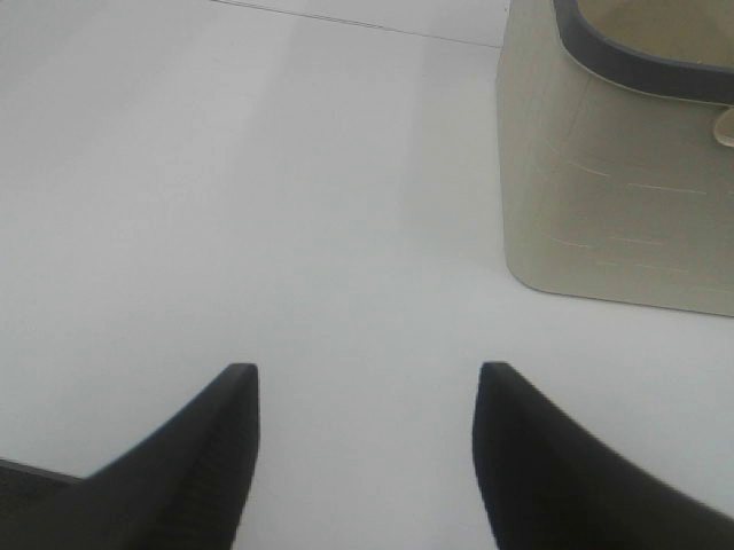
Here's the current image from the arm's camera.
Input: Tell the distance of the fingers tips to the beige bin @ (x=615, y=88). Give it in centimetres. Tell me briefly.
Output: My estimate: 24.9 centimetres.
